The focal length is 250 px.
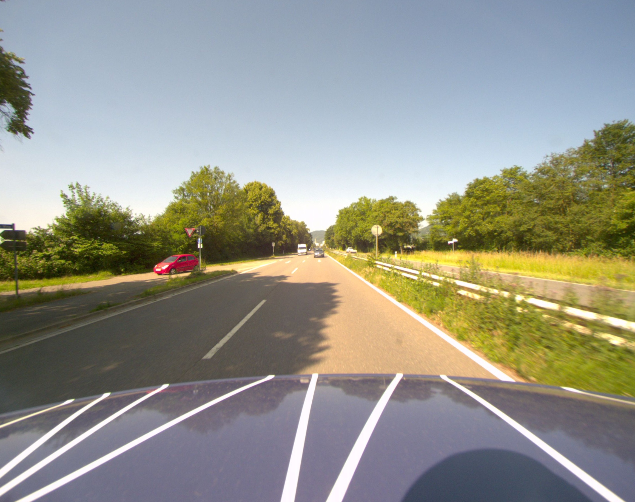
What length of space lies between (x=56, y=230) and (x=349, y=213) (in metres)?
65.4

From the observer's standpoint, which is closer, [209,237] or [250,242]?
[209,237]

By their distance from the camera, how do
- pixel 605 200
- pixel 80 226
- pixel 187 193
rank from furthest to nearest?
pixel 187 193 > pixel 605 200 > pixel 80 226

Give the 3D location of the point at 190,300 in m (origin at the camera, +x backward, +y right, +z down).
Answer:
(-8.67, -4.46, 1.73)

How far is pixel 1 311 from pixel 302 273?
12064 millimetres

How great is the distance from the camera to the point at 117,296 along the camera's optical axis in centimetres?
1041

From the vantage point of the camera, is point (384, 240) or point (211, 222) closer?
point (211, 222)

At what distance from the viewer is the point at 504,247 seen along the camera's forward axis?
1280 inches

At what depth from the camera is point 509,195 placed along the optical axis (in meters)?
35.0

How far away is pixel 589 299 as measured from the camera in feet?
26.9

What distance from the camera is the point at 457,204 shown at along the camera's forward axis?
4668 centimetres

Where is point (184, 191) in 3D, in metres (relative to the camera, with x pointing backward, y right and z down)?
(-34.12, -18.31, -8.19)

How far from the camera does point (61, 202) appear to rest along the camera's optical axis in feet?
59.5

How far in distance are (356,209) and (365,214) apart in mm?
3027

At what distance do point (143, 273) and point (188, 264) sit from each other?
16.1 feet

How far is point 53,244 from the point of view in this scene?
1768cm

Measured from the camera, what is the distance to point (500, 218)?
1272 inches

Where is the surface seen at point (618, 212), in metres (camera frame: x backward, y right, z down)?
(-19.88, 23.74, -3.07)

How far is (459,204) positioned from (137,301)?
50689 millimetres

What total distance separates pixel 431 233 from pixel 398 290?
55.0 meters

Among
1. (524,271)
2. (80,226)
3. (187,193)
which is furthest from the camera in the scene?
(187,193)

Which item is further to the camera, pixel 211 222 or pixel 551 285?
pixel 211 222

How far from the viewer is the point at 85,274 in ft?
60.8
